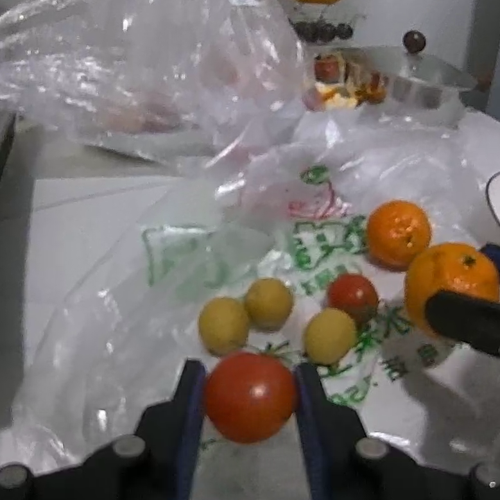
Input: If an editor dragged the two together until they overlapped, respecting occlusion by depth, which of the red tomato seen at [250, 397] or the small tomato seen at [352, 295] would get covered?
Output: The small tomato.
Input: Dragging a cursor across the photo from the right edge to the left edge, which would it pass first, the red tomato seen at [250, 397] or the small tomato seen at [352, 295]?
Output: The small tomato.
Input: If a cord tied at the lens exactly reached the red tomato seen at [250, 397], would it be too short for the small tomato seen at [352, 295]?
Output: Yes.
Input: Is a leftward move in the image the correct choice for getting from the red tomato seen at [250, 397] to the small tomato seen at [352, 295]?
Output: No.
Input: If the photo were read like a map with north at the top, which of the small tomato seen at [352, 295] or the red tomato seen at [250, 397] would be further north?
Output: The small tomato.
